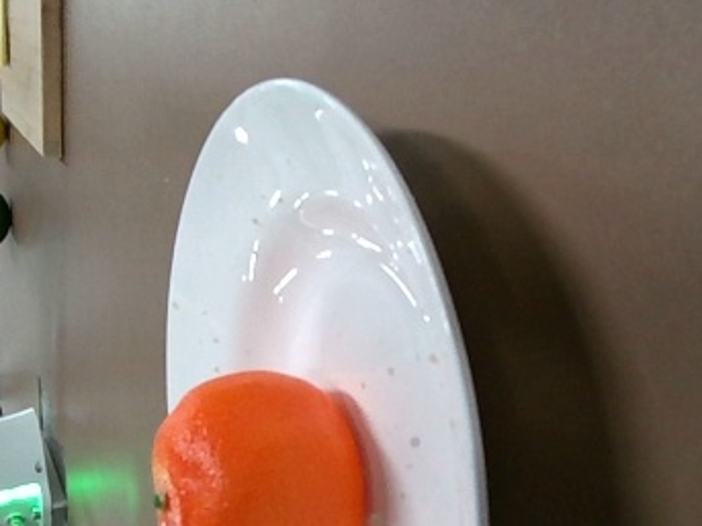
> whether the point at (580, 324) is farther from the viewer than the point at (328, 314)
True or false?
false
> The point at (89, 117) is less than 300 millimetres from camera, true? True or false?
false
> how far away is the point at (316, 46) from the camera in this shot
Reply in plain English.
Seen from the camera, the point at (316, 46) lies at a depth of 297 millimetres.
> Give the depth of the point at (375, 37) relative to the camera. Reply in plain English.
The point at (375, 37) has a depth from the camera of 258 millimetres.
> i need the depth for the point at (516, 123)
Reply in plain English.
The distance from the camera to the point at (516, 123) comes out to 194 millimetres.
> What depth would a depth sensor at the camera report for the point at (424, 504)? Reply in plain English.
The point at (424, 504) appears at a camera distance of 220 millimetres.
